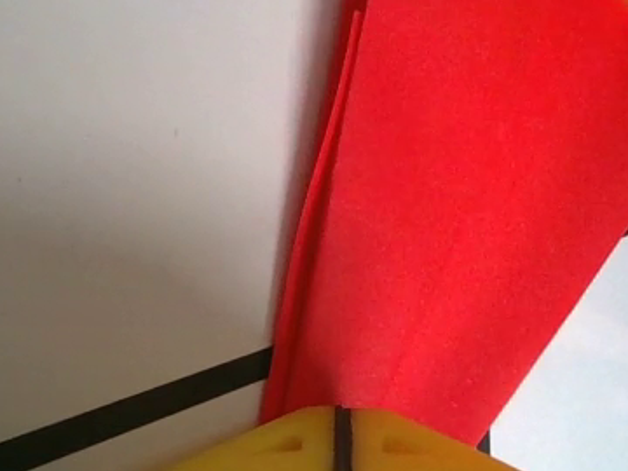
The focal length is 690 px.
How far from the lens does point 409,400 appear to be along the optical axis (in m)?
0.107

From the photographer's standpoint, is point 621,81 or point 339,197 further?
point 621,81

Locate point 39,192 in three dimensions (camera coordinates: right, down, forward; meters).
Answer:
(-0.028, -0.004, 0.070)

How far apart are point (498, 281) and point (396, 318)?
0.083ft

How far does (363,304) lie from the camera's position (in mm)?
98

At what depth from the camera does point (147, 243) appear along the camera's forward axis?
0.078m

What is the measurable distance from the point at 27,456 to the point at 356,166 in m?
0.052

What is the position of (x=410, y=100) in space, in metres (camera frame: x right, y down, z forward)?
(0.014, -0.020, 0.099)

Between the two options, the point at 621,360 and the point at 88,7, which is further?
the point at 621,360

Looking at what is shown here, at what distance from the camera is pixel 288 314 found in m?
0.091

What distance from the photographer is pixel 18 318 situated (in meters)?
0.070

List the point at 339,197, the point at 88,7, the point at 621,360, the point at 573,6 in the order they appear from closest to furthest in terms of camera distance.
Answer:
the point at 88,7 < the point at 339,197 < the point at 573,6 < the point at 621,360

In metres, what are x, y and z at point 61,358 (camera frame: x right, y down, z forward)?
(-0.026, 0.013, 0.074)

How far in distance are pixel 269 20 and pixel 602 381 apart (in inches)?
4.34

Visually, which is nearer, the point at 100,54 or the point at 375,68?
the point at 100,54

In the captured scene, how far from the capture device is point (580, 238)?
13.3 cm

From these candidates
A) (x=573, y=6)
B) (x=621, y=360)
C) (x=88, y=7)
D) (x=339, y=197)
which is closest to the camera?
(x=88, y=7)

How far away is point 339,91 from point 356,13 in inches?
0.44

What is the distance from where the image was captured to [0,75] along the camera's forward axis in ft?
0.217

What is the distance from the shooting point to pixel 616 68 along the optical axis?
13.6 cm

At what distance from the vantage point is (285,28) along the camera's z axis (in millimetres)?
86

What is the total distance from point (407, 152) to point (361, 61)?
0.61 inches
